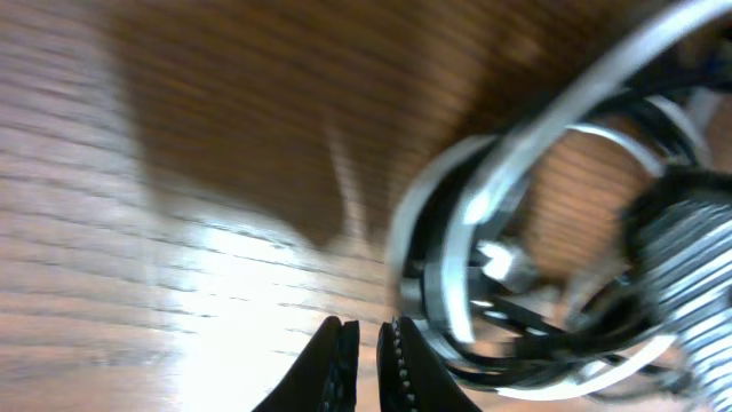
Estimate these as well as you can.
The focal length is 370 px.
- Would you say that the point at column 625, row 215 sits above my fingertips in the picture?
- yes
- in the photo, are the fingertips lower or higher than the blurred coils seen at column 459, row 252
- lower
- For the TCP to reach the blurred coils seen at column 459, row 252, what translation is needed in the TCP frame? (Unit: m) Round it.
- 0.03 m right, 0.01 m up and 0.03 m forward
